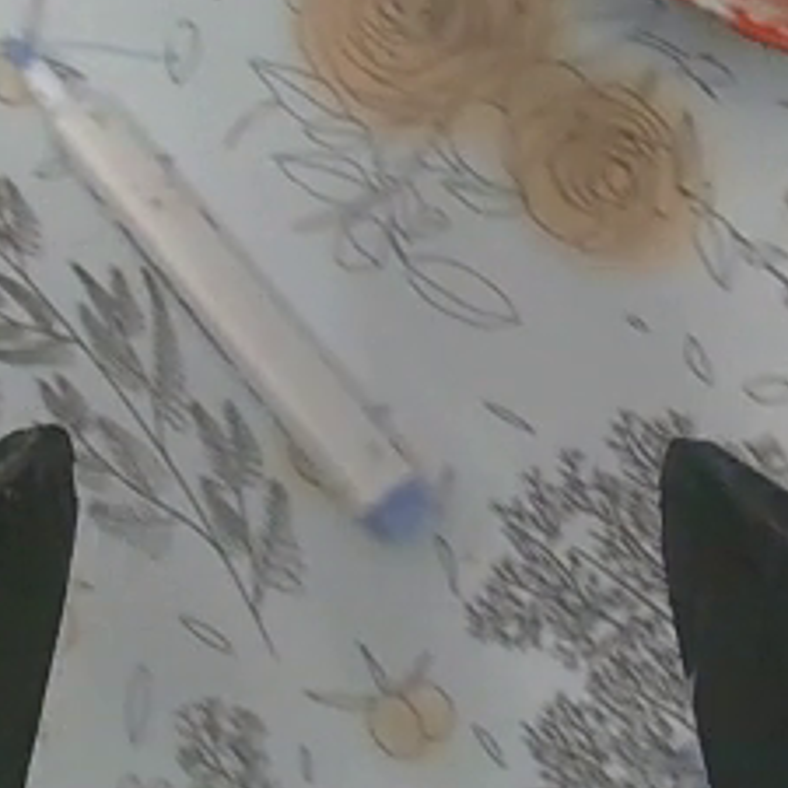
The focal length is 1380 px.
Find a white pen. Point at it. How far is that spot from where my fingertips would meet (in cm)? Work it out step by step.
Where the fingertips would meet: pixel (362, 473), depth ≈ 14.9 cm
White pen: pixel (236, 302), depth ≈ 23.4 cm
Forward = object depth − fingertip depth = 23.4 − 14.9 = 8.5 cm
Right of the fingertips ≈ -2.2 cm
Down from the fingertips ≈ -1.9 cm
Total distance = √(forward² + right² + down²) = √(8.5² + (-2.2)² + (-1.9)²) = 9.0 cm
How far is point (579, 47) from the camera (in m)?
0.225
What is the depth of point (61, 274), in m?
0.249
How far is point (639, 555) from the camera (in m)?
0.222
